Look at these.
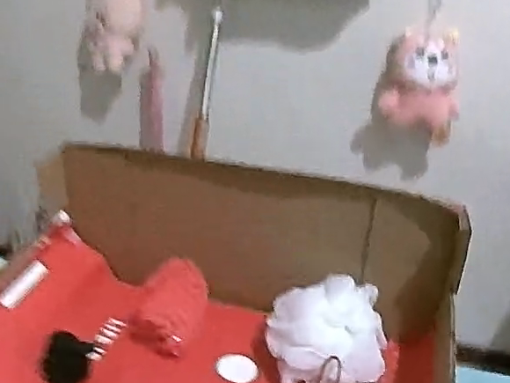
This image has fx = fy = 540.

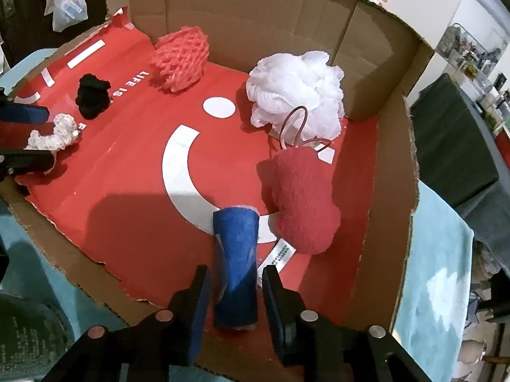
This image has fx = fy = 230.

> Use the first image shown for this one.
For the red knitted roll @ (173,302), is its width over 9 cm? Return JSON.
{"answer": false}
